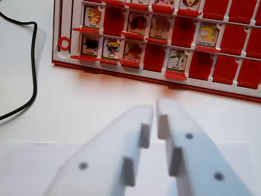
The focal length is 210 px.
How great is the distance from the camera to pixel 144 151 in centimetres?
26.1

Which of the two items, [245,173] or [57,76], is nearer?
[245,173]

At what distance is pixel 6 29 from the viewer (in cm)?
36.1

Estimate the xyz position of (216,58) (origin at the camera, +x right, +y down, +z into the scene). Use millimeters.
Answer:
(112, -52, 277)

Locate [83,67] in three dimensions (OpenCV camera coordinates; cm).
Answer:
(-6.9, -4.6, 31.7)

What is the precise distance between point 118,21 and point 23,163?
8.31 inches

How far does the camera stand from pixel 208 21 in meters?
0.265

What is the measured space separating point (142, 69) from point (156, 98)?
4.5cm

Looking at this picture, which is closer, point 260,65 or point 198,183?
point 198,183

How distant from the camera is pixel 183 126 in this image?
8.7 centimetres

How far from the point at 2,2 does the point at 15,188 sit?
0.336 m

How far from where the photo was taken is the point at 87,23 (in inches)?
11.74

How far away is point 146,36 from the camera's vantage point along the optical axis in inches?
11.21

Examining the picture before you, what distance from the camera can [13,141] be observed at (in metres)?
0.271

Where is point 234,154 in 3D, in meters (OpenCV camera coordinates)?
(0.124, 0.067, 0.259)

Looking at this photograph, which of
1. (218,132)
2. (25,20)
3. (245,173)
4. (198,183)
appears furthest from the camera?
(25,20)

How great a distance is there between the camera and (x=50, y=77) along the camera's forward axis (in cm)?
31.5

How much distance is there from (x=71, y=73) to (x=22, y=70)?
2.93 inches

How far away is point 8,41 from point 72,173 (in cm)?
35.7

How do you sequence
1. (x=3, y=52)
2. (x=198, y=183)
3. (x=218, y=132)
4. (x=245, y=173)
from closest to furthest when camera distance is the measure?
(x=198, y=183)
(x=245, y=173)
(x=218, y=132)
(x=3, y=52)

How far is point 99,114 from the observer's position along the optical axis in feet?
0.937

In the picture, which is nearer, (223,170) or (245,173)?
(223,170)
